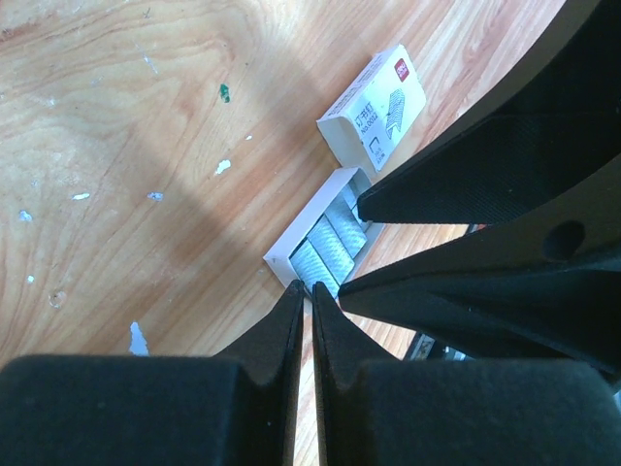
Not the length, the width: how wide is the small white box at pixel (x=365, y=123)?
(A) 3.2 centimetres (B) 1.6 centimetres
(A)

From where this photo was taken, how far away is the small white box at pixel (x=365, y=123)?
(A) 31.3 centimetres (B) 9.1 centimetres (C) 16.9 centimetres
(C)

